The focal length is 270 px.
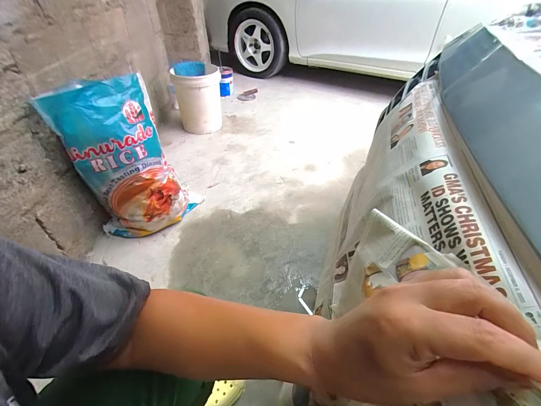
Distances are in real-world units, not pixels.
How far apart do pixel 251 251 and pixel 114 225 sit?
1.917 feet

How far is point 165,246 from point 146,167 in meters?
0.344

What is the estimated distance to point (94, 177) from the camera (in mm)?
945

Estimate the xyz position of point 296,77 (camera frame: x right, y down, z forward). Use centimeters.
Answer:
(24.8, -117.5, 251.6)

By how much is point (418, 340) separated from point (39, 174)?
1079 millimetres

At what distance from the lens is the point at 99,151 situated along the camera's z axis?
90.4cm

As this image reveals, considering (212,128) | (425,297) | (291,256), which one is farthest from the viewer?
(212,128)

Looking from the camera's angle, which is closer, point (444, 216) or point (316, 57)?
point (444, 216)

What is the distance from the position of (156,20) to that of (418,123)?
6.745 ft

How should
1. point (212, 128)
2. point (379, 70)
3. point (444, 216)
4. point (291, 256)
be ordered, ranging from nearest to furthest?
point (444, 216) → point (291, 256) → point (212, 128) → point (379, 70)

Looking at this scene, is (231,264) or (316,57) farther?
(316,57)

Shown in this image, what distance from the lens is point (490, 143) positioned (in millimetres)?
367

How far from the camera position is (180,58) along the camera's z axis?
1980mm

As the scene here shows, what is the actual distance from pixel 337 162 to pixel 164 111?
1279 millimetres

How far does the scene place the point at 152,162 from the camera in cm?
103.2

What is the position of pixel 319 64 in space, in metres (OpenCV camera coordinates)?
(0.437, -1.242, 2.413)

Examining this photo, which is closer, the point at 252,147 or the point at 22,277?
the point at 22,277

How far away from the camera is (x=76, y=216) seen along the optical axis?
101.4 centimetres

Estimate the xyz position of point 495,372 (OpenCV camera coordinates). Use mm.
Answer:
(132, 99, 158)

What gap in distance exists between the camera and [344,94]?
2.550m

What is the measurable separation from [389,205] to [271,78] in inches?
102.84

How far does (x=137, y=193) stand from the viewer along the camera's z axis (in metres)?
1.017

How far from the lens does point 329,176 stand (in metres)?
1.574
